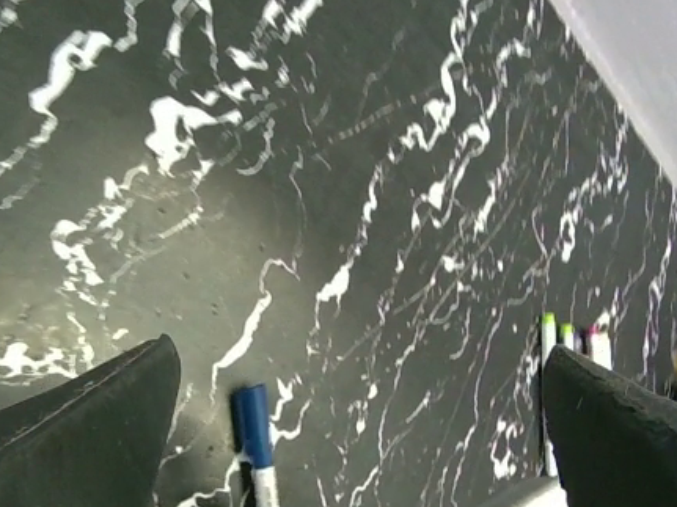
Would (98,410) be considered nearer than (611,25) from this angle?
Yes

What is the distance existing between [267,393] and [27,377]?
11.7 cm

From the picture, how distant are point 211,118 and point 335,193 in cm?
8.6

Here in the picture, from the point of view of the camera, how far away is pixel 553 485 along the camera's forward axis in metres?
0.19

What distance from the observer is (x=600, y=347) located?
1.678 feet

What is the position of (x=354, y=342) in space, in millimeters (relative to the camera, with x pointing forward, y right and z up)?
(366, 10, -54)

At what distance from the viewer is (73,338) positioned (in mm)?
273

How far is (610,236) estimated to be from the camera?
56.1cm

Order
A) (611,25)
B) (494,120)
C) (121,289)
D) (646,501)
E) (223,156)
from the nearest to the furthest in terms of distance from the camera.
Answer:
(646,501) → (121,289) → (223,156) → (494,120) → (611,25)

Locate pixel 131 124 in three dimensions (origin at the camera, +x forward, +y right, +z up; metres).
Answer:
(0.303, -0.100, 0.062)

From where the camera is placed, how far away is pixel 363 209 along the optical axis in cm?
38.4

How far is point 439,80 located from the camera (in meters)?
0.44

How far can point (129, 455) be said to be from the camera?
0.12m

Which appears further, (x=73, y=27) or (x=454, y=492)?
(x=454, y=492)

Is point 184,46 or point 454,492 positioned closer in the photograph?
point 184,46

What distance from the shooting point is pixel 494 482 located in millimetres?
424

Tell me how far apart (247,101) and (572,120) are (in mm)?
331

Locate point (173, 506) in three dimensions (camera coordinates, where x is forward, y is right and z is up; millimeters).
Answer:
(288, -78, -120)

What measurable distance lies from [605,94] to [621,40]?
0.05 meters

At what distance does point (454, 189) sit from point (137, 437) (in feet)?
1.14

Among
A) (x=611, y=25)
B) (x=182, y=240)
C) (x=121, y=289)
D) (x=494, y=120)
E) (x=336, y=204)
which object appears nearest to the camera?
(x=121, y=289)

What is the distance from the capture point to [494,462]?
42.6 cm

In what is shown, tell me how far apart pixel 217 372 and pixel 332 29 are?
22.1 cm
